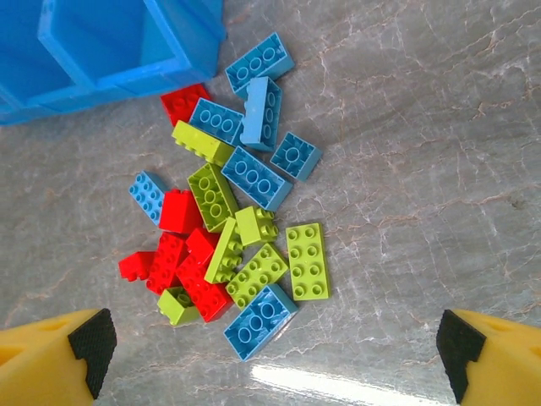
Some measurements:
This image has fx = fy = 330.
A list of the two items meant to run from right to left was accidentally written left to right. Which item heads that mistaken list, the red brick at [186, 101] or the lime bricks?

the red brick

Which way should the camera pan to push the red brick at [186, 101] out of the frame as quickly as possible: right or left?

right

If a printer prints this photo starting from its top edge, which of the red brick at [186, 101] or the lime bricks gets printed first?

the red brick

